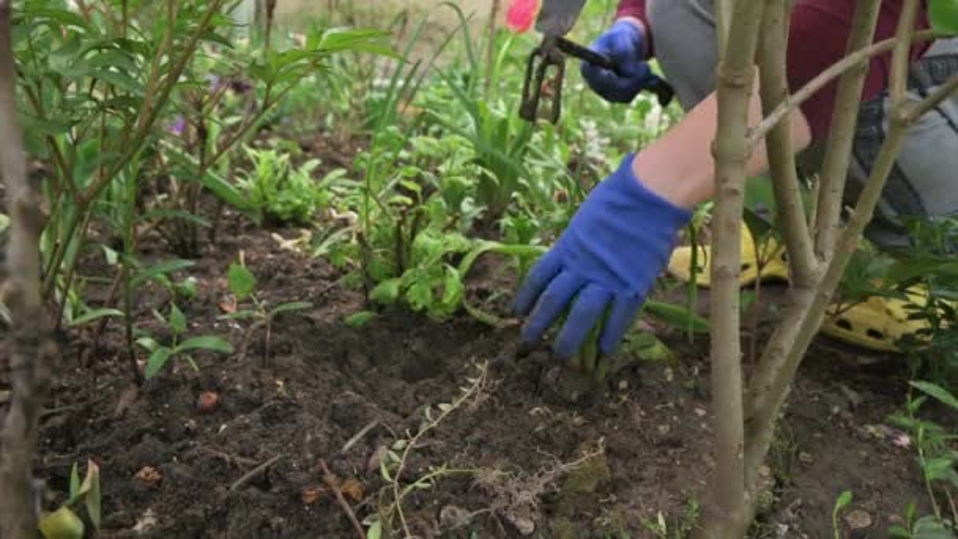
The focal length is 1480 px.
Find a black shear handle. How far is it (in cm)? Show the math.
Pixel: (613, 66)
Edges: (556, 41), (673, 96)
Apparent size = √((673 − 556)² + (96 − 41)²) = 129 px
Actual size ≈ 16.8 cm
Depth = focal length × actual size / apparent size = 1480 × 16.8 / 129 = 192.7 cm
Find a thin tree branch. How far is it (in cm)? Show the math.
Pixel: (828, 79)
Edges: (749, 136), (933, 30)
Apparent size = √((933 − 749)² + (136 − 30)²) = 212 px
Actual size ≈ 16.0 cm
Depth = focal length × actual size / apparent size = 1480 × 16.0 / 212 = 111.7 cm
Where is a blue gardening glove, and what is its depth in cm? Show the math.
Pixel: (602, 263)
Edges: (533, 341), (653, 193)
Apparent size = √((653 − 533)² + (341 − 193)²) = 191 px
Actual size ≈ 19.7 cm
Depth = focal length × actual size / apparent size = 1480 × 19.7 / 191 = 152.6 cm
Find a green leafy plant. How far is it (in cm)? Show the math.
Pixel: (259, 306)
Edges: (230, 265), (268, 356)
Apparent size = √((268 − 230)² + (356 − 265)²) = 99 px
Actual size ≈ 9.9 cm
Depth = focal length × actual size / apparent size = 1480 × 9.9 / 99 = 148.0 cm
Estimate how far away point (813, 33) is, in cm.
160.3
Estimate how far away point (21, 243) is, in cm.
93.2
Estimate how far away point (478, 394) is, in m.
1.45
